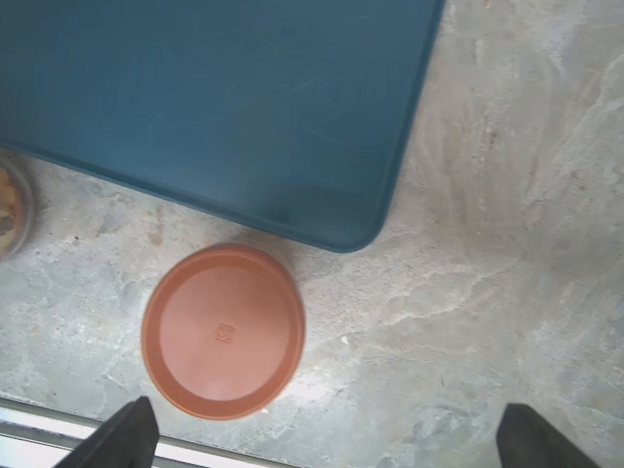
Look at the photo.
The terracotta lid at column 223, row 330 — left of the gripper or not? yep
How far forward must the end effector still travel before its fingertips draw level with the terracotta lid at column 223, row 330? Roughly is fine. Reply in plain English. In the pointing direction, the distance still to close between the jaws and the terracotta lid at column 223, row 330 is 8 centimetres.
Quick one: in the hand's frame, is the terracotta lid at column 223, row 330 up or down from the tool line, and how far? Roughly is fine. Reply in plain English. For the arm to point straight at the terracotta lid at column 223, row 330, its up/down shift in the gripper's own frame is 5 centimetres down.
